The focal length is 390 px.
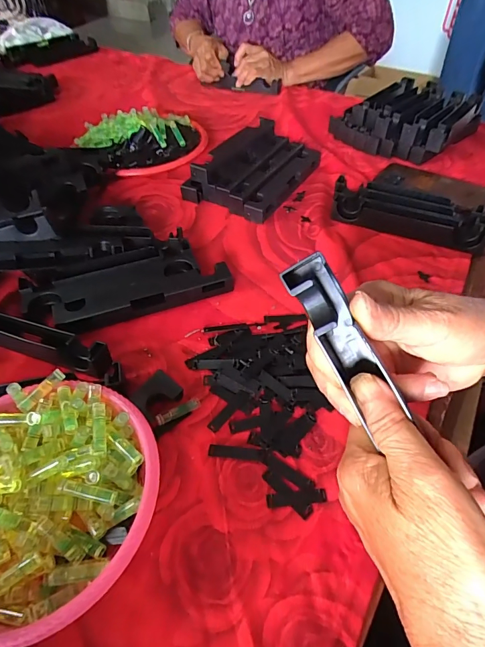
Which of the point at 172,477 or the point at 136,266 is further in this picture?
the point at 136,266

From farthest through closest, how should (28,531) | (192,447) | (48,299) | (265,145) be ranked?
(265,145)
(48,299)
(192,447)
(28,531)

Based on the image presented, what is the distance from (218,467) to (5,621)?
0.166 meters

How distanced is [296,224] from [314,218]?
27mm

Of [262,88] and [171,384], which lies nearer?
[171,384]

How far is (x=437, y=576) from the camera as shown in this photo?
16.5 cm

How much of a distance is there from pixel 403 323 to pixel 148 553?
24.0cm

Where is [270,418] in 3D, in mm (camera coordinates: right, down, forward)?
(25, 86, 354)

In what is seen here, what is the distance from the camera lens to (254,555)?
0.282m

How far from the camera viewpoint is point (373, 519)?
0.635ft

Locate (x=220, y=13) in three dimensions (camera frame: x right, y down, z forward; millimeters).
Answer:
(-52, -733, 932)

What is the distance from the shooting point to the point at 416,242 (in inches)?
20.10

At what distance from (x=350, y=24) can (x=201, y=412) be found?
91.4 centimetres

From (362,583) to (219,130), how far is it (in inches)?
29.21

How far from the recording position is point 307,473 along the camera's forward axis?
0.323 m

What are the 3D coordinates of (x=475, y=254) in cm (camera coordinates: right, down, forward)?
(29.0, -8.5, 49.0)

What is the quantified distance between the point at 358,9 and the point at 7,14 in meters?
1.104

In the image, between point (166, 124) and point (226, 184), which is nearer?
point (226, 184)

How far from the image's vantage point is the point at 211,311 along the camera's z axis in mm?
443

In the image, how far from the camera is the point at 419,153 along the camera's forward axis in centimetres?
63.5

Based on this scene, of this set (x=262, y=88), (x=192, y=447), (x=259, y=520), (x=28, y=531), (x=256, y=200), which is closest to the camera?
(x=28, y=531)

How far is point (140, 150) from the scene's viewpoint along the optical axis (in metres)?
0.619

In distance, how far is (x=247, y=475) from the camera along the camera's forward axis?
0.323 m
